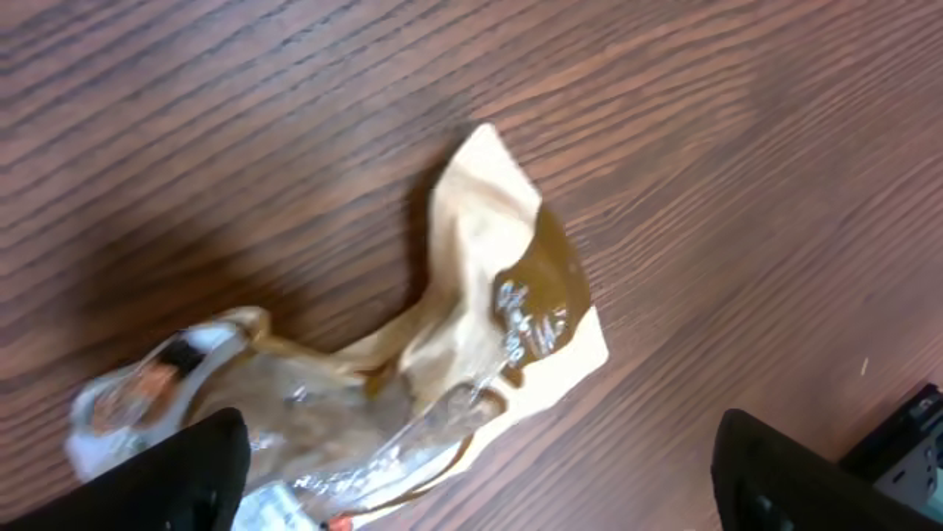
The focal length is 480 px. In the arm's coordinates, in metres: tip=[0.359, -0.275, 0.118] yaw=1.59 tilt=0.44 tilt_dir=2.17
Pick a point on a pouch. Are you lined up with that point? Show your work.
Pouch: pixel (444, 347)
Spot straight below the gripper: (365, 285)
Error right in the image ≈ 0.023 m
Error up in the image ≈ -0.017 m
Image right, in the arm's axes = (cos(yaw), sin(yaw)) = (cos(1.59), sin(1.59)) = (-0.019, 1.000)
Image up, in the arm's axes = (-sin(yaw), cos(yaw)) = (-1.000, -0.019)
Move = error right · image right + error up · image up = 0.023 · (-0.019, 1.000) + (-0.017) · (-1.000, -0.019) = (0.017, 0.023) m
Goal = tip + move = (0.359, -0.275) + (0.017, 0.023) = (0.376, -0.252) m
Distance to move = √(0.017² + 0.023²) = 0.029 m
Lined up (within 0.02 m)? 0.029 ≥ 0.02, so no
